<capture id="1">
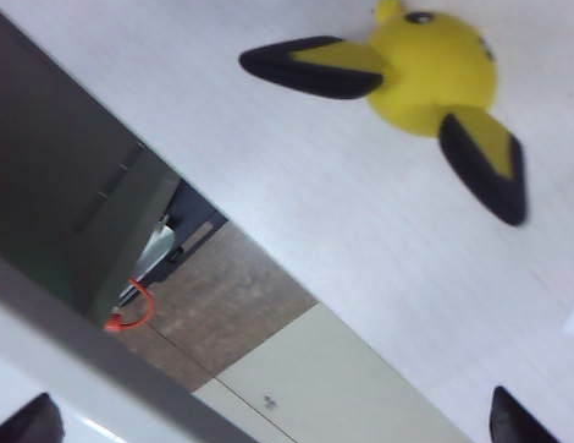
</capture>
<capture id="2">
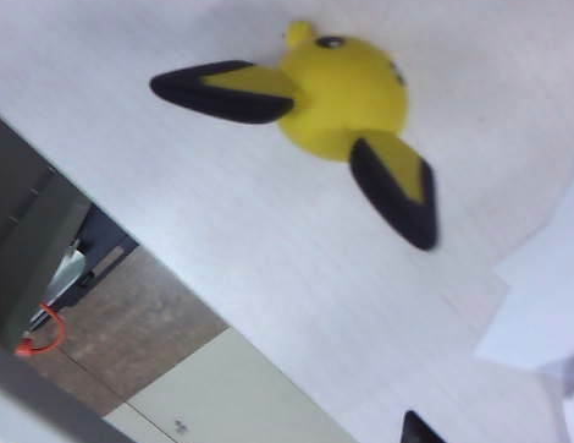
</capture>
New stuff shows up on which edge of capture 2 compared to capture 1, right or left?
right
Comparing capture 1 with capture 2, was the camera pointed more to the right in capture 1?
no
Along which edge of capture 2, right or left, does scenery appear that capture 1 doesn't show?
right
